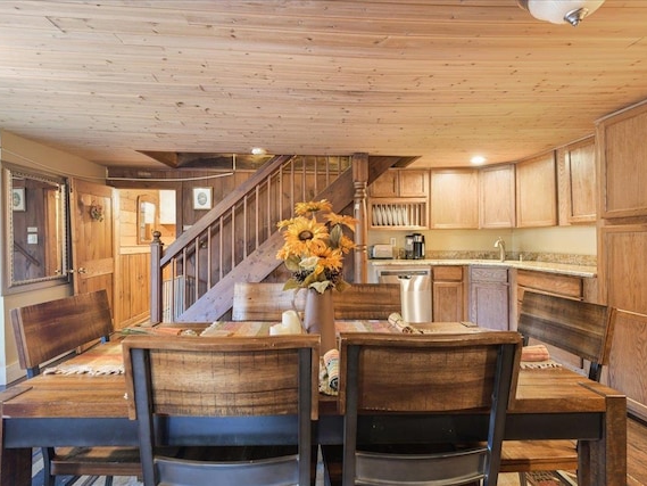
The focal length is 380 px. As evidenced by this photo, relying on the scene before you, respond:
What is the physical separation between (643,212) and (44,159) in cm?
503

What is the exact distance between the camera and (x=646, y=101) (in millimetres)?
2559

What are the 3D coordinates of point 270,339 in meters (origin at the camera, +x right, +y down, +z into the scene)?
(-0.12, 0.21, 0.83)

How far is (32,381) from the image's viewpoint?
1165 mm

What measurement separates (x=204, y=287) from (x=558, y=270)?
12.1 feet

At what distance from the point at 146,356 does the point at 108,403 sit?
0.99ft

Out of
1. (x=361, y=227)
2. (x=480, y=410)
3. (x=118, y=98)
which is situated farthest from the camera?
(x=361, y=227)

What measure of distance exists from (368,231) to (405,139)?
189 cm

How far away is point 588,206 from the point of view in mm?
3594

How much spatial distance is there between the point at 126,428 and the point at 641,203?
318cm

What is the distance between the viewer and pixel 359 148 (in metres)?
3.84

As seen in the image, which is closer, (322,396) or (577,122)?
(322,396)

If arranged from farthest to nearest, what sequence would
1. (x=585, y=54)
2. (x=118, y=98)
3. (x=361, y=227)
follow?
(x=361, y=227) → (x=118, y=98) → (x=585, y=54)

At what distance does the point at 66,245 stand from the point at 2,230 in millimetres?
810

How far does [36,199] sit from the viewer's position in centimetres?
363

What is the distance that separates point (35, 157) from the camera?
11.6ft

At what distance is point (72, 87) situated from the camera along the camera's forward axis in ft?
7.36

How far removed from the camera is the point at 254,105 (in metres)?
2.60

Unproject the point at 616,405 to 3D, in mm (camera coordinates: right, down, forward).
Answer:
(818, 454, 1074)

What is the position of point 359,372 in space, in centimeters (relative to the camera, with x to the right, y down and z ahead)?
(8, 30, 88)

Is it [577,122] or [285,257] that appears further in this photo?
[577,122]

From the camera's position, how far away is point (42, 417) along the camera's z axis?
3.28 feet

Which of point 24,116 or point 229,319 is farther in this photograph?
point 229,319
